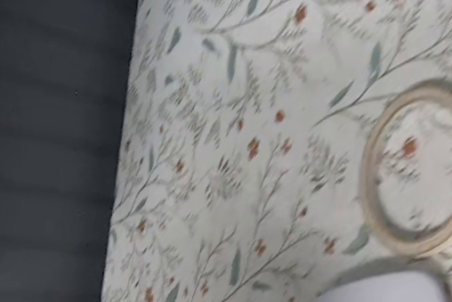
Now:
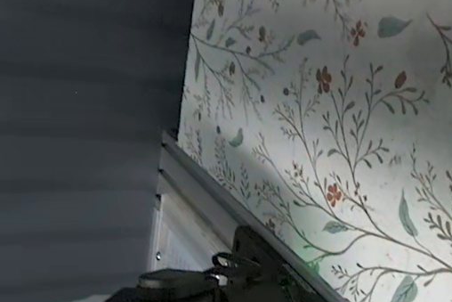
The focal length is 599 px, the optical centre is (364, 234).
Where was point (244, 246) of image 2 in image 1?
out of view
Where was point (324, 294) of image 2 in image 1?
out of view
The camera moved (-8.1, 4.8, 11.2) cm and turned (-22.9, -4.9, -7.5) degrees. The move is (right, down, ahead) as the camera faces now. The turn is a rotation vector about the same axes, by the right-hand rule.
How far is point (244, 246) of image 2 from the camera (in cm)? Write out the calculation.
Same point in image 1: out of view, so can't triangulate
Estimated depth: about 51.9 cm
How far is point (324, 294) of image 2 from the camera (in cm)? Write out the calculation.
Same point in image 1: out of view, so can't triangulate
Estimated depth: about 44.1 cm
